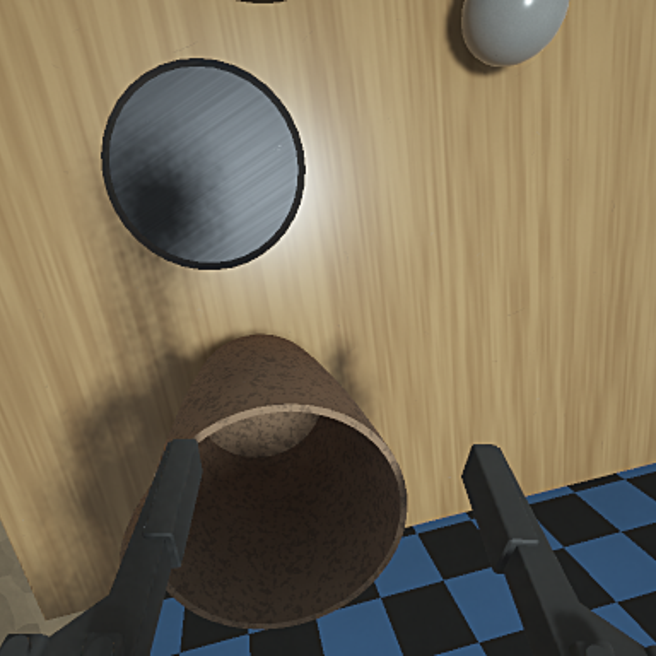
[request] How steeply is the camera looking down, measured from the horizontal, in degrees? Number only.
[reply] 70
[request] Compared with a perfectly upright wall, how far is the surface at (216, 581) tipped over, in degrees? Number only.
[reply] 2
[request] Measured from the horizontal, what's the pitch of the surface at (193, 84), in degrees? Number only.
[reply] 0
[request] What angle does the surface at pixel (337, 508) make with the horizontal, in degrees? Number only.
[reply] 86
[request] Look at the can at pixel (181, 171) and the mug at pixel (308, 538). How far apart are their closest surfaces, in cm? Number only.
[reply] 3.8
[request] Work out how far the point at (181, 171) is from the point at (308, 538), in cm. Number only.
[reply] 16.9
